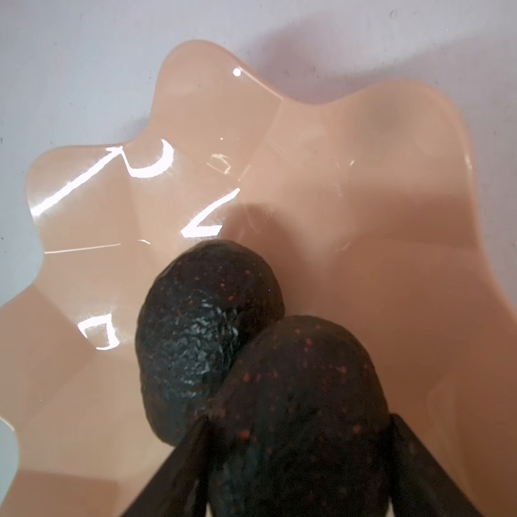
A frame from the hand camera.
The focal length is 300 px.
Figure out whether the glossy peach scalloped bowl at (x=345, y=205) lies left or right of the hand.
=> right
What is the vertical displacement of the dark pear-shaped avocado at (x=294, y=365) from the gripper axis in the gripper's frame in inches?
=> 1.1 in up
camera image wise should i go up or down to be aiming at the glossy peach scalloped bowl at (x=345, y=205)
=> up
